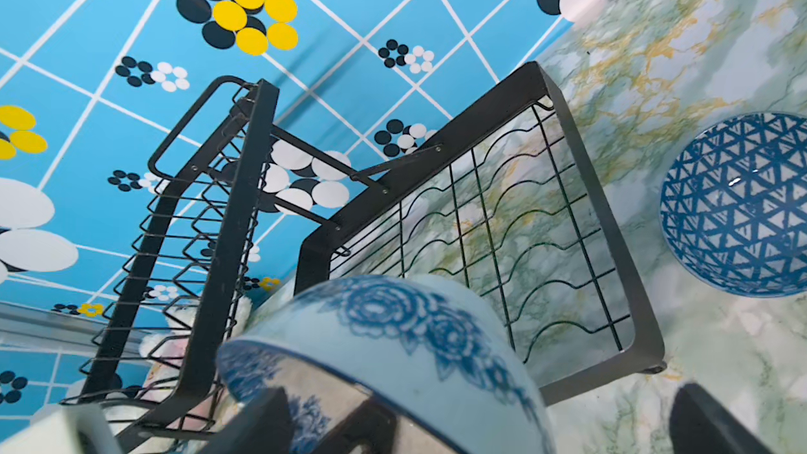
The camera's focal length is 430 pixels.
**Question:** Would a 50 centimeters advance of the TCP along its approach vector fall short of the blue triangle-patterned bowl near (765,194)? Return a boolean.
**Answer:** false

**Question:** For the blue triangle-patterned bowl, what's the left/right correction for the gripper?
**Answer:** 21.0 centimeters to the right

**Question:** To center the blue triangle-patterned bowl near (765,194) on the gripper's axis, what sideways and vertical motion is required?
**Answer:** 21.0 centimeters to the right / 6.9 centimeters down

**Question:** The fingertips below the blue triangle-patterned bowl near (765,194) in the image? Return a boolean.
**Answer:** true

